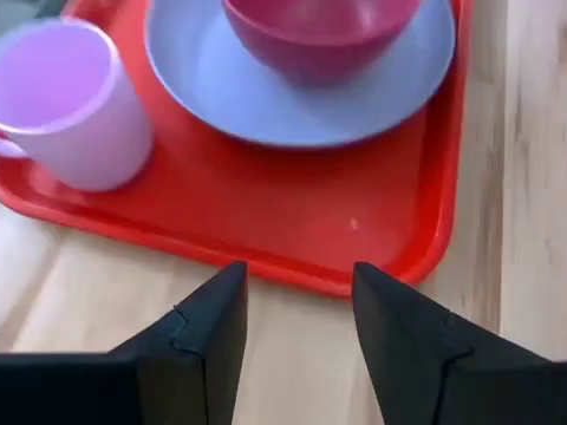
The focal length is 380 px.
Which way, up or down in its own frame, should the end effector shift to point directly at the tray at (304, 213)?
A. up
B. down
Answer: B.
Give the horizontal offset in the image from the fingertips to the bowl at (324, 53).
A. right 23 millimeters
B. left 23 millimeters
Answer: A.
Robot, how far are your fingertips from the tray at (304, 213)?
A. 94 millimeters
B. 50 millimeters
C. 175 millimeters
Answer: C.
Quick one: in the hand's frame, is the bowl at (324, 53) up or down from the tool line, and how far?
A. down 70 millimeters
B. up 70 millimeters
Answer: B.
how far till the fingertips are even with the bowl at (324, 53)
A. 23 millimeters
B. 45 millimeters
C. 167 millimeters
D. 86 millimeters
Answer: C.
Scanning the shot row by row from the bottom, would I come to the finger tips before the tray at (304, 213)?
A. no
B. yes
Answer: B.
